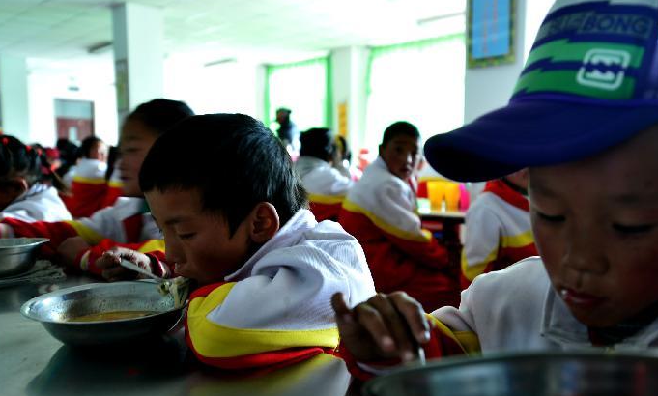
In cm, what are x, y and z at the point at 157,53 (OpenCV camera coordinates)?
(-222, -188, 749)

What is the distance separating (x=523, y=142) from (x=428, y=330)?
0.72 feet

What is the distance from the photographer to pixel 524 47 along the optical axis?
3940mm

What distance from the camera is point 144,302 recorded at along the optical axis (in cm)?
112

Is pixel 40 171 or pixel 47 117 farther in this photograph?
pixel 47 117

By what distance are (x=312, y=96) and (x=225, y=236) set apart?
9.84m

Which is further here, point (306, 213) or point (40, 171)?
point (40, 171)

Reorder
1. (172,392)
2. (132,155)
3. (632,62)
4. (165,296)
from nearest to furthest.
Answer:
(632,62)
(172,392)
(165,296)
(132,155)

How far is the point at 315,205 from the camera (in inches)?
152

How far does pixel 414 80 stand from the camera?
29.8ft

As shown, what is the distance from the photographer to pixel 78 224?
2.05 meters

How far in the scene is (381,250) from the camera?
113 inches

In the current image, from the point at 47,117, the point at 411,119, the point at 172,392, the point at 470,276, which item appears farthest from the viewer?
the point at 47,117

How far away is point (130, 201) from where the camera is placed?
2.20m

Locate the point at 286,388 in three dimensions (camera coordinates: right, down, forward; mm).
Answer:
(-57, 257, 764)

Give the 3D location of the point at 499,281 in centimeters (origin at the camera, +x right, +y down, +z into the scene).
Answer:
(27, 13, 88)

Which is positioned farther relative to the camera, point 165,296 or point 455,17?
point 455,17

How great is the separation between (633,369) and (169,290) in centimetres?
85

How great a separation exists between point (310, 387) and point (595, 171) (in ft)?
1.50

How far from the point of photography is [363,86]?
32.5 ft

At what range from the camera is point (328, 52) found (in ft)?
33.1

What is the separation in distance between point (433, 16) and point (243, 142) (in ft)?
22.9

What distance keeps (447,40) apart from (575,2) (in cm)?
832
